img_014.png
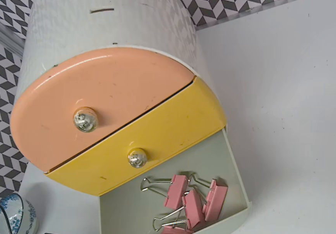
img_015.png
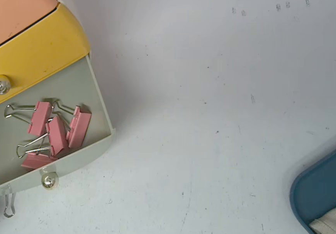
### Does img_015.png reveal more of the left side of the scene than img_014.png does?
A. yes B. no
B

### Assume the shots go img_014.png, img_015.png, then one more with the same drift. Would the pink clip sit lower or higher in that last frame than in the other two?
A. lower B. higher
B

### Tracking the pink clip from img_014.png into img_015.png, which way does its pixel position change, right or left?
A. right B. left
B

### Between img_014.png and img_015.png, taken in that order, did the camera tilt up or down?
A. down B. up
A

